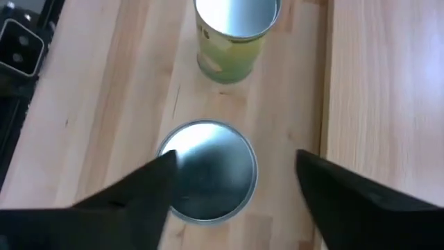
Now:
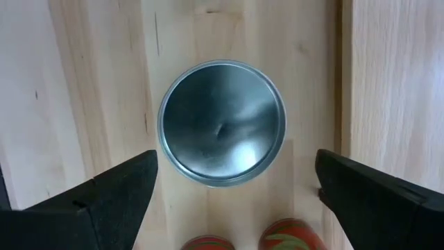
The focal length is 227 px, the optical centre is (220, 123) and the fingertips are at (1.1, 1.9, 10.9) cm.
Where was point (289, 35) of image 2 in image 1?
[281, 122]
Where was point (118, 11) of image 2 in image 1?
[153, 79]
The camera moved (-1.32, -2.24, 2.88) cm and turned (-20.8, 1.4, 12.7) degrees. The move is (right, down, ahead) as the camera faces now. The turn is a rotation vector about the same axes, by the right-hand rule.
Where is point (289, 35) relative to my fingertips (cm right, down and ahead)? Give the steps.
Same point in image 1: (281, 122)
Lens distortion: small
Without the rotation = (281, 122) rotated by (20.8, -1.4, -12.7) degrees = (268, 22)
Shift in x = 268 - 289 = -21 px
Pixels from centre = 268 - 220 = 48 px
Depth = (focal length * move right - pixels from centre * move ahead) / shift = (227 * (-1.32) - 48 * 2.88) / (-21) = (-299.64 - 138.24) / (-21) = -437.88 / (-21) = 20.9 cm
Right of the camera = (x - centre x) * depth / focal length = (289 - 220) * 20.9 / 227 = 6.4 cm
Down from the camera = (y - centre y) * depth / focal length = (35 - 123) * 20.9 / 227 = -8.1 cm
From the fingertips = (right, down, depth) - fingertips = (6.4, -8.1, 20.9) - (1.1, 1.9, 10.9) = (5.3, -10.0, 10.0) cm
Between the fingers? no
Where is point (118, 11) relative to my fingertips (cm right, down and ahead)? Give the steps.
Same point in image 1: (153, 79)
Lens distortion: small, but there's too little parallax to triangulate reliably
Depth by eye ~ 19.3 cm
Right of the camera ~ -8.8 cm
Down from the camera ~ -9.7 cm
From the fingertips = (right, down, depth) - fingertips = (-8.8, -9.7, 19.3) - (1.1, 1.9, 10.9) = (-9.9, -11.6, 8.4) cm
Between the fingers? no
